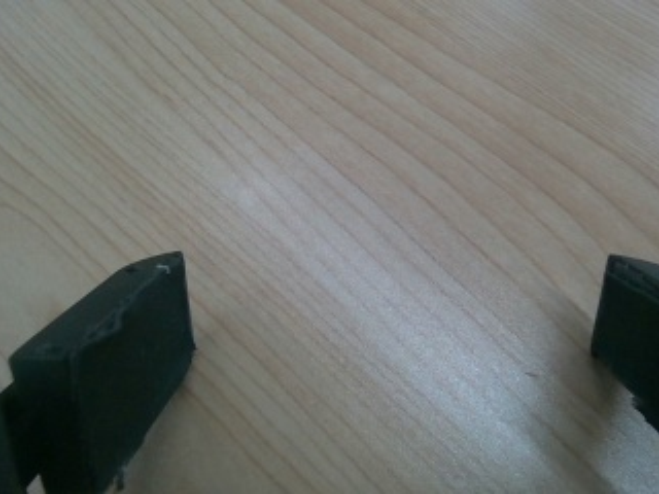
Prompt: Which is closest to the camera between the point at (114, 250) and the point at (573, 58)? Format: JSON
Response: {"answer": "point at (114, 250)"}

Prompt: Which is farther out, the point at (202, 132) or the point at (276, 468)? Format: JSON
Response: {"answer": "point at (202, 132)"}

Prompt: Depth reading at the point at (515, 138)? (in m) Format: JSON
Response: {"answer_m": 0.124}

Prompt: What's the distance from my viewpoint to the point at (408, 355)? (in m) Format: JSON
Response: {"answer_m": 0.098}

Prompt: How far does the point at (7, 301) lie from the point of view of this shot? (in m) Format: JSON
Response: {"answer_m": 0.110}

